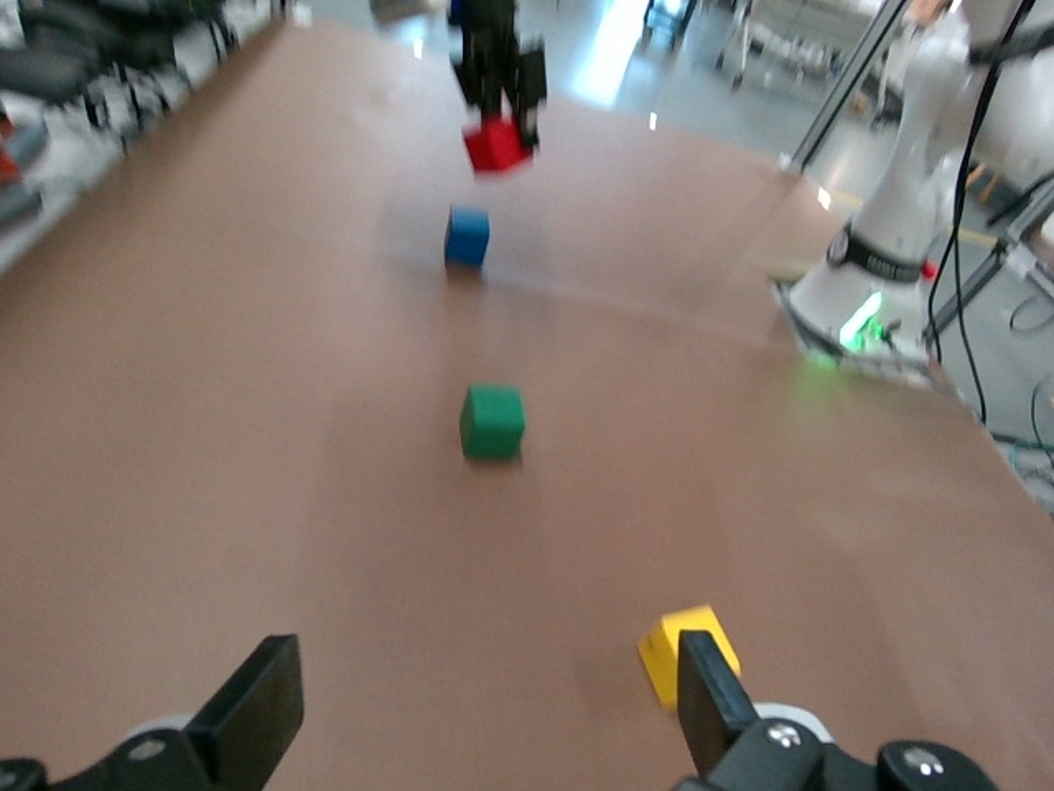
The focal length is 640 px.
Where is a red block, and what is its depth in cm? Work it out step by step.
Pixel: (496, 149)
Edge pixels: (484, 123), (507, 168)
Apparent size = sqrt((507 - 484)^2 + (168 - 123)^2) = 51 px
Actual size: about 4.9 cm
Depth = focal length * actual size / apparent size = 640 * 4.9 / 51 = 61.5 cm
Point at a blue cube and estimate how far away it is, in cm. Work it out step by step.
Pixel: (470, 226)
Edge pixels: (464, 264), (470, 209)
Apparent size = sqrt((470 - 464)^2 + (264 - 209)^2) = 55 px
Actual size: about 7.0 cm
Depth = focal length * actual size / apparent size = 640 * 7.0 / 55 = 81.5 cm
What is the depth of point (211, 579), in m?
0.459
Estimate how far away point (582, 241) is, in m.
0.974
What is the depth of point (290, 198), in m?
0.833
